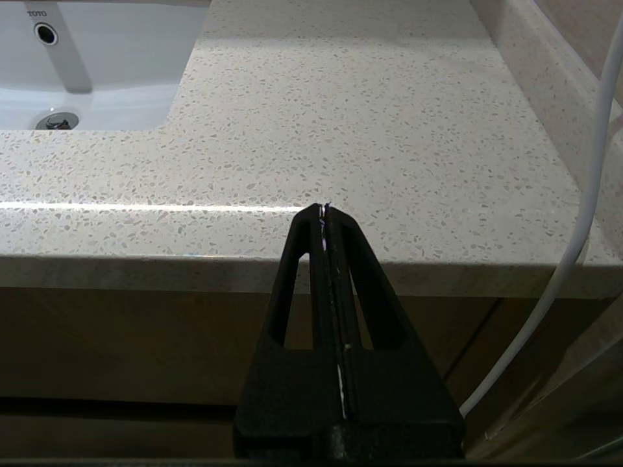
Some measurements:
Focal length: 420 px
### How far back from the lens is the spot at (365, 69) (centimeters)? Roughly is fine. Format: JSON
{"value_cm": 27}

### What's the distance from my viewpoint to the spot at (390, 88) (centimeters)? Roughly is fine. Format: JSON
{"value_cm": 26}

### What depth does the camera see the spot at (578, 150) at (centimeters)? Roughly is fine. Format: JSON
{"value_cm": 21}

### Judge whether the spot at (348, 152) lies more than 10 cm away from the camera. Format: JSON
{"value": true}

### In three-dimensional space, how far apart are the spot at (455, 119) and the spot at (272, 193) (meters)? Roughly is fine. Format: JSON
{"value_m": 0.12}

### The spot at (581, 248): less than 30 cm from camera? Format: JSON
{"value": true}

